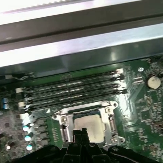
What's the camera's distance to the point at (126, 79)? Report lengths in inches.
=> 8.5 inches
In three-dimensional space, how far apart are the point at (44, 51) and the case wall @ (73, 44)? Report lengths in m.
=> 0.014 meters
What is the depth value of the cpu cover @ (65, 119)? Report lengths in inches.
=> 7.9 inches
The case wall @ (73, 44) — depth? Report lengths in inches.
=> 2.4 inches
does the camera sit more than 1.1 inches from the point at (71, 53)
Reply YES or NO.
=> YES
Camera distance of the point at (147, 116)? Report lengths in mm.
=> 217 millimeters
